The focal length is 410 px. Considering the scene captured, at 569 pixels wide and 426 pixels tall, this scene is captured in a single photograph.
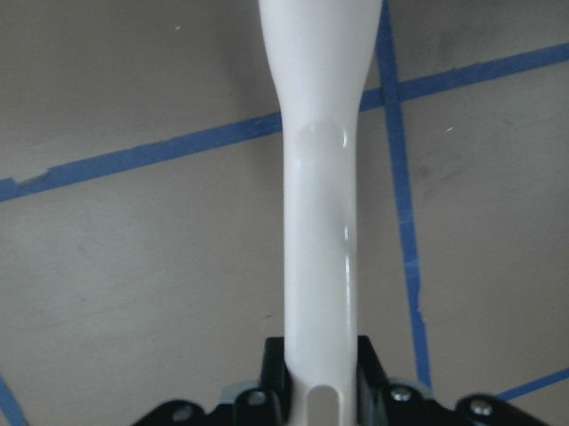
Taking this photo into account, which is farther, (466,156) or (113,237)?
(466,156)

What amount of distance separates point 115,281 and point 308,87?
158 mm

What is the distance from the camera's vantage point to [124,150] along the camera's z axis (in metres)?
0.200

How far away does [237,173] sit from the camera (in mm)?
215

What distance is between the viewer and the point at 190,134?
204 mm

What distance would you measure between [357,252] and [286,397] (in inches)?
5.13

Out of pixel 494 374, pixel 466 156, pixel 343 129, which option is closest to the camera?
pixel 343 129

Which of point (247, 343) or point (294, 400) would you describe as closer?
point (294, 400)

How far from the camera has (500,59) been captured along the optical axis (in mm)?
226

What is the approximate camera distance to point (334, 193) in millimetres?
124

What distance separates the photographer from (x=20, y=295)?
212 mm

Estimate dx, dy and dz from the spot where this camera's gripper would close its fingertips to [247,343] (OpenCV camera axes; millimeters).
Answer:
(-36, 21, 90)

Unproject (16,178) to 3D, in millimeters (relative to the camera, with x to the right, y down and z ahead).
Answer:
(-129, -15, 194)

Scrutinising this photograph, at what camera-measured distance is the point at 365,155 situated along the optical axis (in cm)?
22.7

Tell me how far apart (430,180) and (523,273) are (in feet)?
0.341

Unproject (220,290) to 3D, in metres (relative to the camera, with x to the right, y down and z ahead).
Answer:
(-0.040, 0.046, 0.235)

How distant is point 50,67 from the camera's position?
0.182m

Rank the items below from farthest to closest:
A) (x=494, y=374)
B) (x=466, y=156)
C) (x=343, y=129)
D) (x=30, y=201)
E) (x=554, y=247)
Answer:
1. (x=494, y=374)
2. (x=554, y=247)
3. (x=466, y=156)
4. (x=30, y=201)
5. (x=343, y=129)

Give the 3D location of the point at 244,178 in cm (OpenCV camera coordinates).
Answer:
(-2.4, -1.7, 21.7)

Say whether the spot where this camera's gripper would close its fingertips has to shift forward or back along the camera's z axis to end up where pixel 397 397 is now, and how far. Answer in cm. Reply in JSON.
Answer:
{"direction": "back", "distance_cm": 4.8}

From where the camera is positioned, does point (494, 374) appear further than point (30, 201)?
Yes

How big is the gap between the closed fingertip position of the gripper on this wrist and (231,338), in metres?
0.099

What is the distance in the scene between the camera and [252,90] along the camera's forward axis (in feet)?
0.668

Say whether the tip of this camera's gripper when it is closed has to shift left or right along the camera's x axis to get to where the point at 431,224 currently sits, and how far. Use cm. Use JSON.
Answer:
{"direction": "right", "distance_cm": 7.6}

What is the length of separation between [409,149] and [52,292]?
208 millimetres

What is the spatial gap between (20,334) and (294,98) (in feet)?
0.656

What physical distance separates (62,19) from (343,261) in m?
0.160
